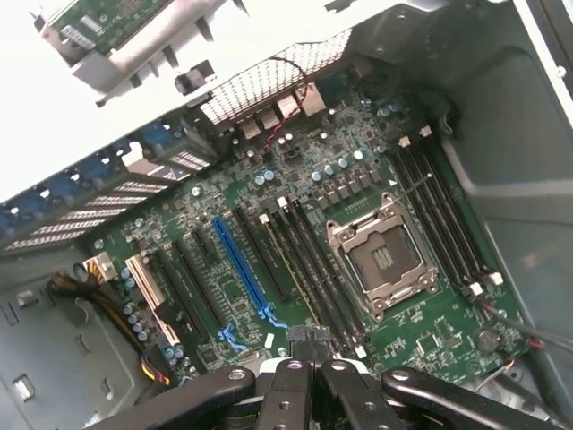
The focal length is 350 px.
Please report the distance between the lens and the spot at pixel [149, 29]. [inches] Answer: 12.4
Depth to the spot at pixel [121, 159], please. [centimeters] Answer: 20.8
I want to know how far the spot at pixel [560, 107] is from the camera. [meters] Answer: 0.171
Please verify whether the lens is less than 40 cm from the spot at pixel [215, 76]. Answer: Yes
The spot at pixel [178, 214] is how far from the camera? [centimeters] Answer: 31.9
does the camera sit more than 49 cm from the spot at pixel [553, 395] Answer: No
